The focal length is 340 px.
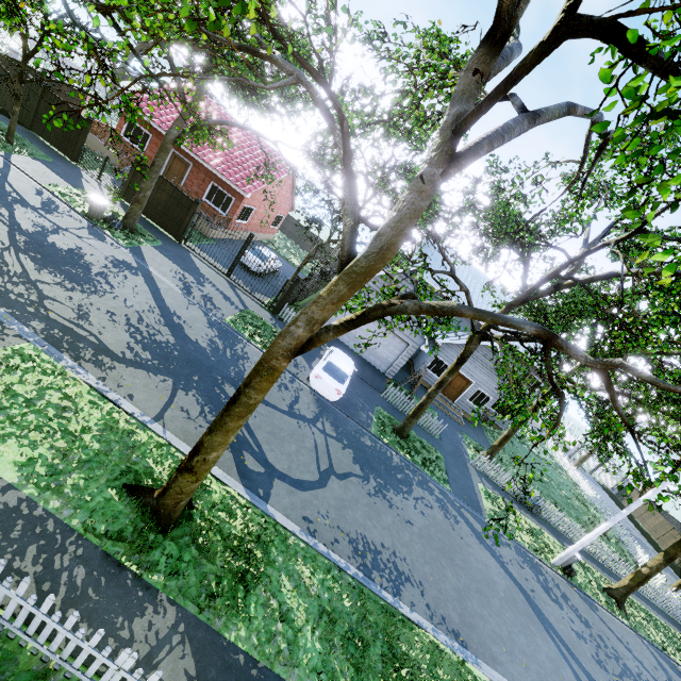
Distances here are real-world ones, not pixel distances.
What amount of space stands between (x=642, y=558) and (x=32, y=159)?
43.8 metres

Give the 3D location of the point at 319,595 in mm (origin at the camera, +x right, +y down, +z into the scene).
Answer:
(-472, 5797, 7746)

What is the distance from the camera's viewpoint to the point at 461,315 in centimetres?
522

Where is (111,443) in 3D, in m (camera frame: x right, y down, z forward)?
(-5.11, 2.29, 7.58)

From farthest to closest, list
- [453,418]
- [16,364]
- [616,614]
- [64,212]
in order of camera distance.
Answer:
[453,418]
[616,614]
[64,212]
[16,364]

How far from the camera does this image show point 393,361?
20.9m

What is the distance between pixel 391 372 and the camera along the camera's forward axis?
2094cm

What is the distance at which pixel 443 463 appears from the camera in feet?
57.5

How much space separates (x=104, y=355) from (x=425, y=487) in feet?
42.1

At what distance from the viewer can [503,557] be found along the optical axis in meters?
14.1

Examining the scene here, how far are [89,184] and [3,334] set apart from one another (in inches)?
537

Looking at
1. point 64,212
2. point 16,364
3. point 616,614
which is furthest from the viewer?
point 616,614

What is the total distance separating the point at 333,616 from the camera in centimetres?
755

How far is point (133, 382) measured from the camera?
9.39 meters

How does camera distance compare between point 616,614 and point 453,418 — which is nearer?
point 616,614

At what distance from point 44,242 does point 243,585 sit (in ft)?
42.1

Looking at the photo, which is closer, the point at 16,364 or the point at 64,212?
the point at 16,364

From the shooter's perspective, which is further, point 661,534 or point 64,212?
point 661,534

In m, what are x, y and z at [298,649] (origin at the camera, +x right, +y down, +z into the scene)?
(-0.81, 5.96, 6.56)

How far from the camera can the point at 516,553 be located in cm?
1496

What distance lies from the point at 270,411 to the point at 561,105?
36.0 ft

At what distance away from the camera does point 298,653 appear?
650 cm

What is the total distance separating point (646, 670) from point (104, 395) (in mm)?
22644
